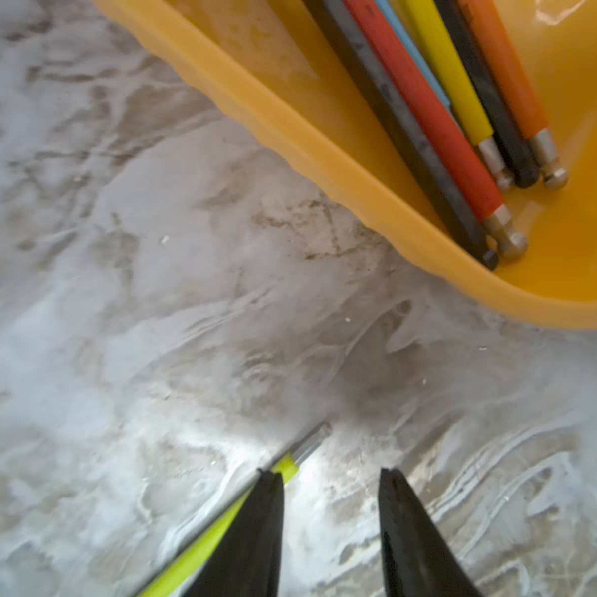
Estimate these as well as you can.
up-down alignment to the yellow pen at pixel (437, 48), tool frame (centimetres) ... up 10.9
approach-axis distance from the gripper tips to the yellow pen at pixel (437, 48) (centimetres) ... 8.4
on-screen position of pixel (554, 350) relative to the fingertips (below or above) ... above
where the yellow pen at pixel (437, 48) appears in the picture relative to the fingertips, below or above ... above
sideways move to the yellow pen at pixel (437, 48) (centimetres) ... right 3.7
